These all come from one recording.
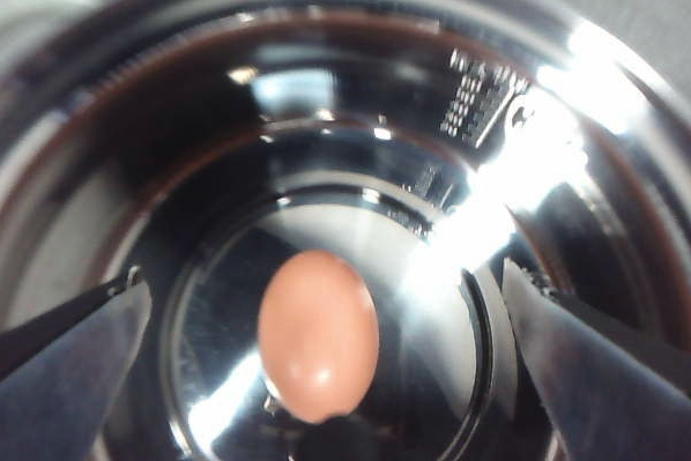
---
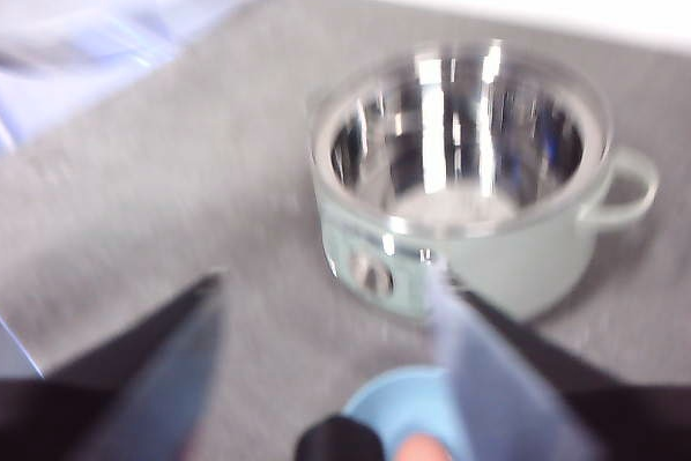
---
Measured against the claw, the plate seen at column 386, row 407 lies right.
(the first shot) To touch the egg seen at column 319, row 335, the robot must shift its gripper 4 mm to the left, 35 mm down and 24 mm forward.
